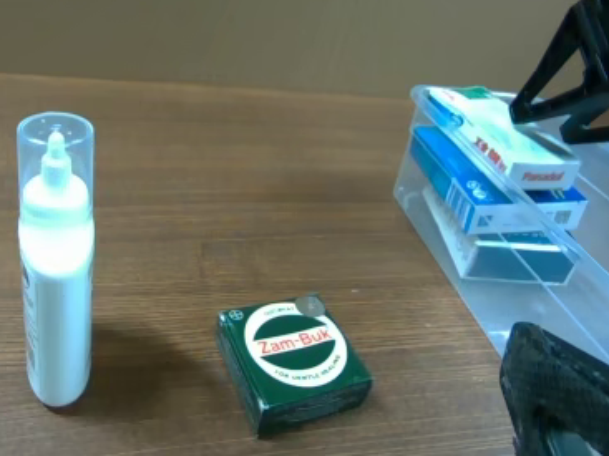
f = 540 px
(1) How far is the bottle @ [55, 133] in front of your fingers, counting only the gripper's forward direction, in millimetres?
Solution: 117
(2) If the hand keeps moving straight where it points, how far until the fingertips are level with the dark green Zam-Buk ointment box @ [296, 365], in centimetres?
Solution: 12.9
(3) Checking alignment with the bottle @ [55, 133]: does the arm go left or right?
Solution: left
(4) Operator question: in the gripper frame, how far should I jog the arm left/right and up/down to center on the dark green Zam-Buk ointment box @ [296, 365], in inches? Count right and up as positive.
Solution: +1.0, -5.6
